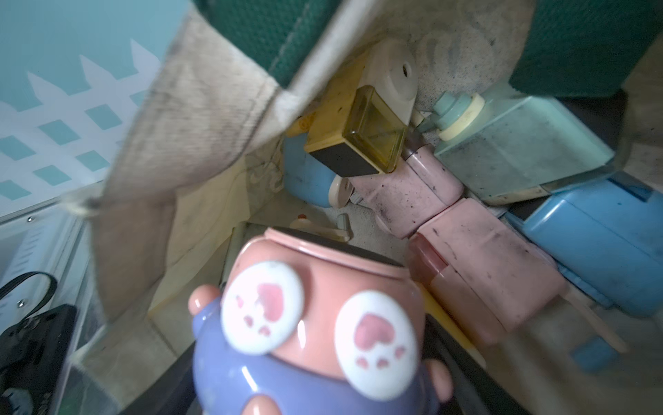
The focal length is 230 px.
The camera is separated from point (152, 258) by ninety-nine millimetres.
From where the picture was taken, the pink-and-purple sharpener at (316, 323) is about sixty millimetres away.
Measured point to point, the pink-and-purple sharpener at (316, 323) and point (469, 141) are one hundred forty-six millimetres apart.
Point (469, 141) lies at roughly one hundred forty-nine millimetres from the camera.
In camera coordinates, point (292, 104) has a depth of eighty-one millimetres.
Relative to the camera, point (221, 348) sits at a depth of sixty-one millimetres.
